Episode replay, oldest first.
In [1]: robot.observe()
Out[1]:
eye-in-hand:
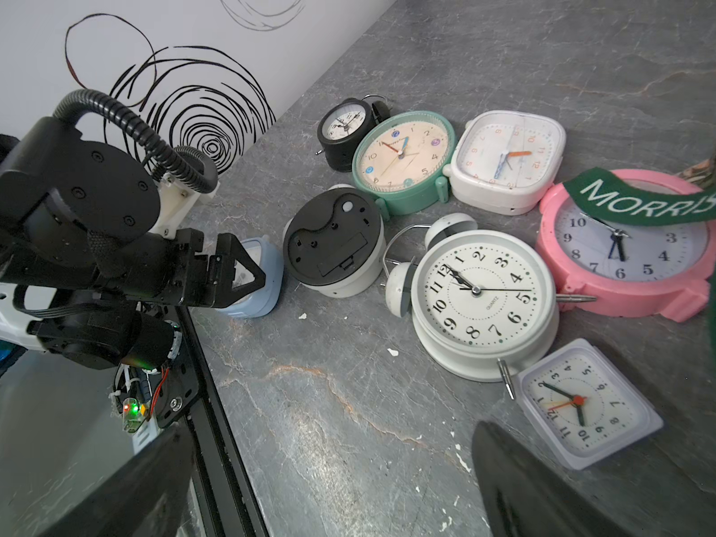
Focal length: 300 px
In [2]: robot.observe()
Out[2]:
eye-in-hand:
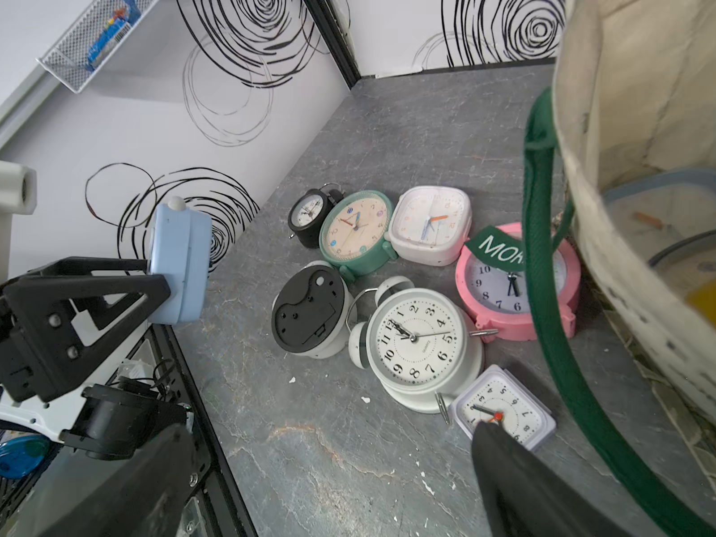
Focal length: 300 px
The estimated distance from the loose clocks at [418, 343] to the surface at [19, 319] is thirty centimetres.
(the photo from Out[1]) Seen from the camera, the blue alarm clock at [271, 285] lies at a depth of thirty-five centimetres.
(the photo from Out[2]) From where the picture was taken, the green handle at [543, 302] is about twenty-one centimetres away.
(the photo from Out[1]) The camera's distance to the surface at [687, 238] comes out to twenty-four centimetres.
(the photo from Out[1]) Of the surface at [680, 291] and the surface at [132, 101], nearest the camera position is the surface at [680, 291].
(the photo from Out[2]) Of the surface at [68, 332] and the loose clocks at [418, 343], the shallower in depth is the surface at [68, 332].
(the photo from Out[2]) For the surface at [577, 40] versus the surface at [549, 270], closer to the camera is the surface at [577, 40].
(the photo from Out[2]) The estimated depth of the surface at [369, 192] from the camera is forty-seven centimetres.
